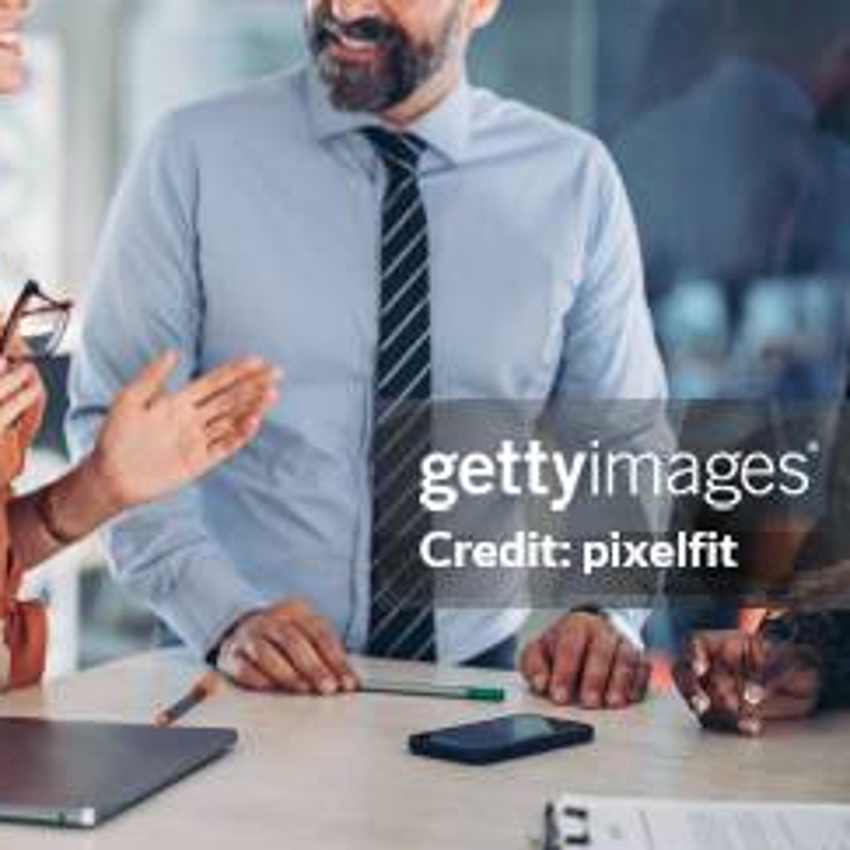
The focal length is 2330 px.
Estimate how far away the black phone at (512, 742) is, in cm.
221.9
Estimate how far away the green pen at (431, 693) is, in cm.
247.5
